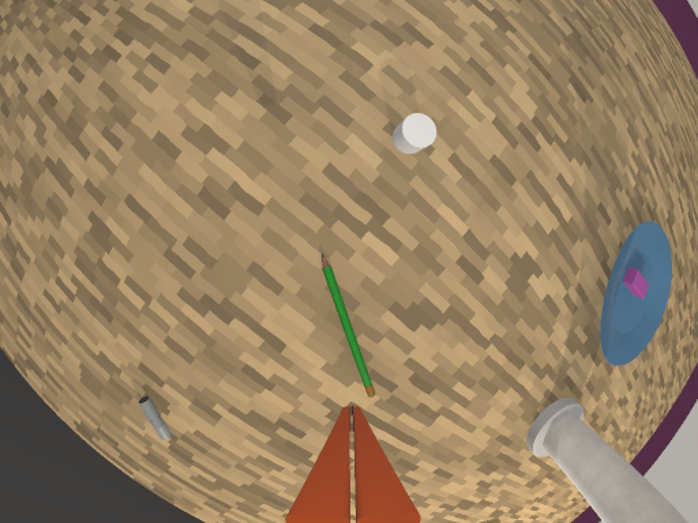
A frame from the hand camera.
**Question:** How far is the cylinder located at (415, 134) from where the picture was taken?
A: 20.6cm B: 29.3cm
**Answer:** A

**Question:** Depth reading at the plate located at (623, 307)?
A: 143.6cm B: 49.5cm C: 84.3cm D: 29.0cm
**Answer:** D

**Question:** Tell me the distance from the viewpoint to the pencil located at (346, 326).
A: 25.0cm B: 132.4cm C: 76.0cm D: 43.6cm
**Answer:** A

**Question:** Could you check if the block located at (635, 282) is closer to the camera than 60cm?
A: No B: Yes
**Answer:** B

